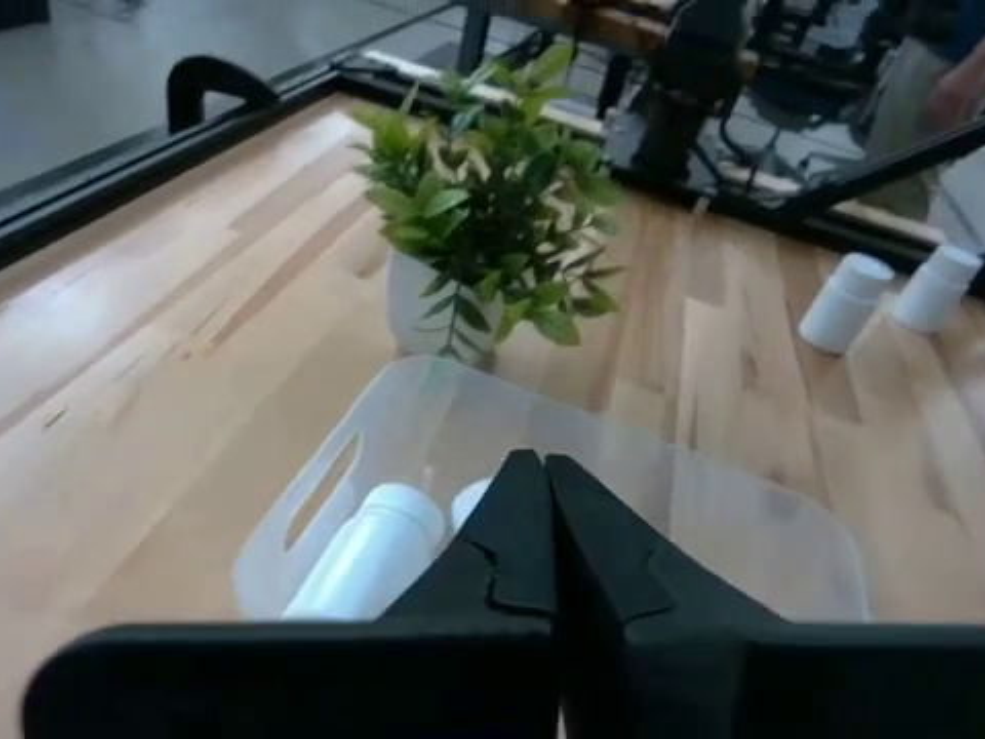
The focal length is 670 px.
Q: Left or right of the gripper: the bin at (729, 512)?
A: right
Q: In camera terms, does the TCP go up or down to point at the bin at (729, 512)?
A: down
